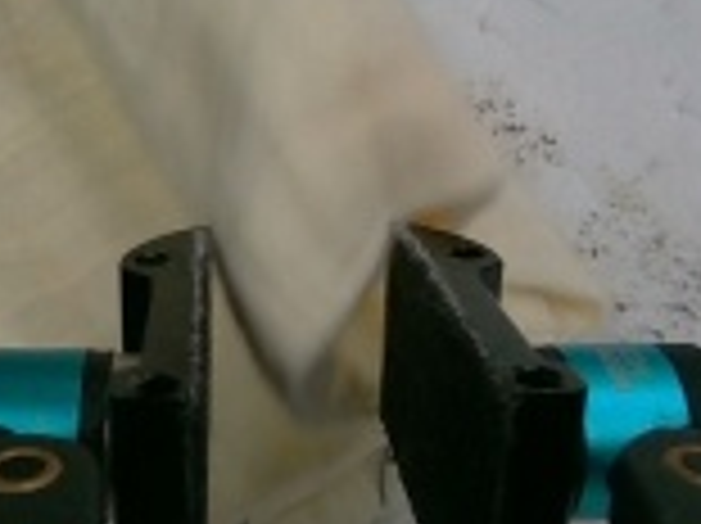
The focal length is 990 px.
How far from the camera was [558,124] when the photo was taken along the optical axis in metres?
0.155

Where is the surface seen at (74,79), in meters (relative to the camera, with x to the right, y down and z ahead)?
(-0.049, -0.033, 0.170)

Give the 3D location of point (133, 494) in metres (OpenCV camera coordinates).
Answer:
(-0.016, 0.017, 0.072)

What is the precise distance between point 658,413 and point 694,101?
8.9cm

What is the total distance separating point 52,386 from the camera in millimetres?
76

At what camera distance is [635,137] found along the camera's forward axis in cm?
15.3

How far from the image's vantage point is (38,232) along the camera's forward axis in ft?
0.510

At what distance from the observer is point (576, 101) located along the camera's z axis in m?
0.157

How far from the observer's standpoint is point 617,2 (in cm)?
16.7

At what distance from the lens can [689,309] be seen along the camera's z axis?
0.138 meters

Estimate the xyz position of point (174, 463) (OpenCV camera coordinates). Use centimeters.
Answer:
(-1.3, 1.5, 7.1)

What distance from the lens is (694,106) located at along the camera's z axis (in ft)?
0.507

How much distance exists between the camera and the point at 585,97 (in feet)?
0.517

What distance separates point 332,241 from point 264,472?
29 mm

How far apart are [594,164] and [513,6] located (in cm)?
3.5
